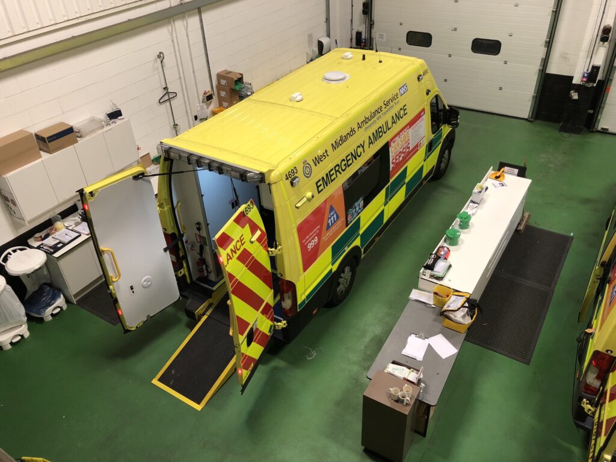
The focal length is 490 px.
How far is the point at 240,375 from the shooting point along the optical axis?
14.8 feet

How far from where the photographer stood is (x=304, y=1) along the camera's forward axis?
938cm

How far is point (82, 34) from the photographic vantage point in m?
5.91

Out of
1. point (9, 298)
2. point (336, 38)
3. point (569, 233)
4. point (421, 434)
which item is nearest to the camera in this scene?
point (421, 434)

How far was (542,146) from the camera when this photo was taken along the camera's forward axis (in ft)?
30.1

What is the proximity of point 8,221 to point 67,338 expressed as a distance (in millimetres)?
1540

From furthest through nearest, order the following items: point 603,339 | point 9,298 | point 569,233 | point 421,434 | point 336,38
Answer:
point 336,38
point 569,233
point 9,298
point 421,434
point 603,339

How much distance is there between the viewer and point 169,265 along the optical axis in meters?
5.55

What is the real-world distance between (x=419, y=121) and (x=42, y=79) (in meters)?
4.68

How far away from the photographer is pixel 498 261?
21.3 feet

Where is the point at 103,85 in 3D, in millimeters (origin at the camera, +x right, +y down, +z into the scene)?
(-2638, -1884, 6371)

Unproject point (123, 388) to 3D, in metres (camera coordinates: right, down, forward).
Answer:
(-1.97, 1.68, 5.25)

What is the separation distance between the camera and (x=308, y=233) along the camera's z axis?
4.89 meters

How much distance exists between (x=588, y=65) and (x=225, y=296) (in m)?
7.50

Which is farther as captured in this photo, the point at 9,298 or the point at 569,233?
the point at 569,233

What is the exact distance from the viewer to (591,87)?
8984mm

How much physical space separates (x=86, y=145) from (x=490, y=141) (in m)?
7.11

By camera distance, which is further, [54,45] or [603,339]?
[54,45]

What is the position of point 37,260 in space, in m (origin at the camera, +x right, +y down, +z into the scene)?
(-3.15, 0.35, 5.75)

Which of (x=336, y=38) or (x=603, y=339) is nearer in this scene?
(x=603, y=339)

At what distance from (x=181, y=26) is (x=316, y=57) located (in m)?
3.66

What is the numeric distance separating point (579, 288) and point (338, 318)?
10.0 feet

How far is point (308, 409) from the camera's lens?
4949 mm
